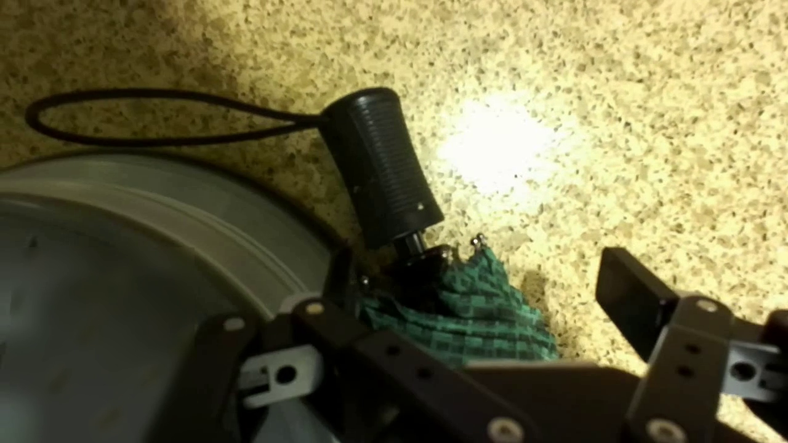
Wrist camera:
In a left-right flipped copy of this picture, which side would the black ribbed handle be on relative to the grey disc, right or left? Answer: Left
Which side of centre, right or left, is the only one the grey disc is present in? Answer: Left
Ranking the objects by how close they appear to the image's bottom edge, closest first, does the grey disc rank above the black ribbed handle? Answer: Yes
